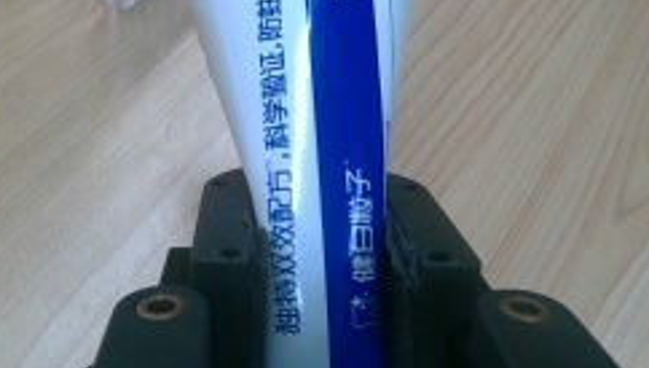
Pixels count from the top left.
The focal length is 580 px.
[INFO] the toothpaste tube at pixel (323, 159) camera distance: 3.7 inches
[INFO] range the point at (156, 63) to the toothpaste tube at pixel (323, 159): 5.4 inches
[INFO] further back: the point at (250, 84) or the point at (156, 63): the point at (156, 63)
